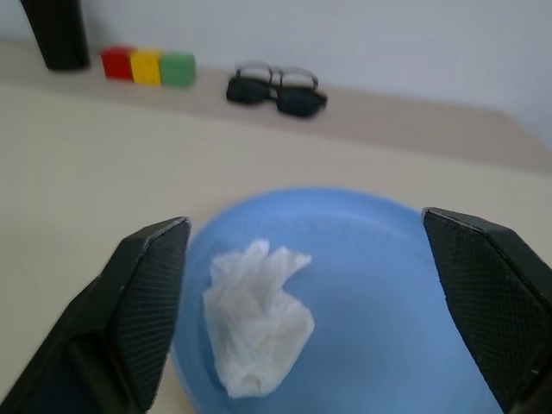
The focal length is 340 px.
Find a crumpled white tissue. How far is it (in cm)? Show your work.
Location: (260, 320)
Edge pixels: (205, 320), (311, 315)
Apparent size = √((311 − 205)² + (320 − 315)²) = 106 px
Actual size ≈ 6.0 cm
Depth = focal length × actual size ÷ apparent size = 340 × 6.0 ÷ 106 = 19.2 cm
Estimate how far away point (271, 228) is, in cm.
25.3
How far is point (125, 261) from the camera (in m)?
0.07
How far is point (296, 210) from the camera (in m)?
0.27
